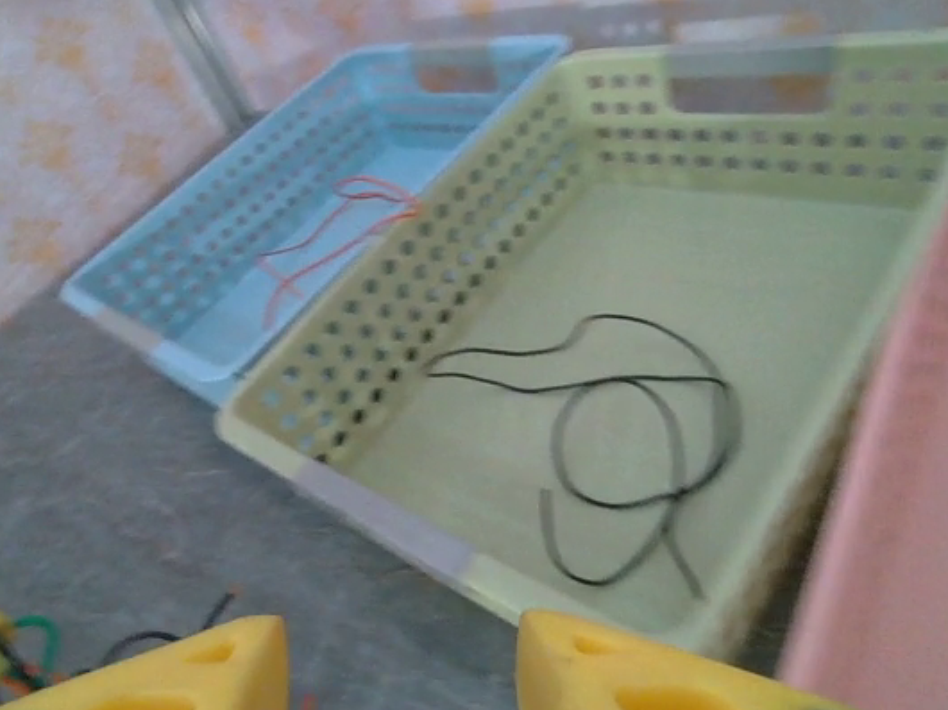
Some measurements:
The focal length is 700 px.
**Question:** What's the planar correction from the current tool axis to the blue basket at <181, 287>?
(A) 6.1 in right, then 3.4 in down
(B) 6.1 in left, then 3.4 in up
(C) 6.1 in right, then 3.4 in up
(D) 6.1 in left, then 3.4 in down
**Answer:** (D)

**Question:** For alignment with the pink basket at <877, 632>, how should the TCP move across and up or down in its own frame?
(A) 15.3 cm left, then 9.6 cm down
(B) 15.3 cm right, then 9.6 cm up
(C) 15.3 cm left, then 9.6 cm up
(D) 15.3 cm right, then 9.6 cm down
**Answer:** (D)

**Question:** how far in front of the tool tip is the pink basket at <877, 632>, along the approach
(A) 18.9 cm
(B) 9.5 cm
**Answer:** (B)

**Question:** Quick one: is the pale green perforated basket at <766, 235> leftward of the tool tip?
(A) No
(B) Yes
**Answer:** (A)

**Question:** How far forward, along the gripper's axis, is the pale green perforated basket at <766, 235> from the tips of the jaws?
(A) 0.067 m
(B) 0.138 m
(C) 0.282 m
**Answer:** (C)

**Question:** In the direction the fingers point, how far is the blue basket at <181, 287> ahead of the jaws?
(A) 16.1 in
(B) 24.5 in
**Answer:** (A)

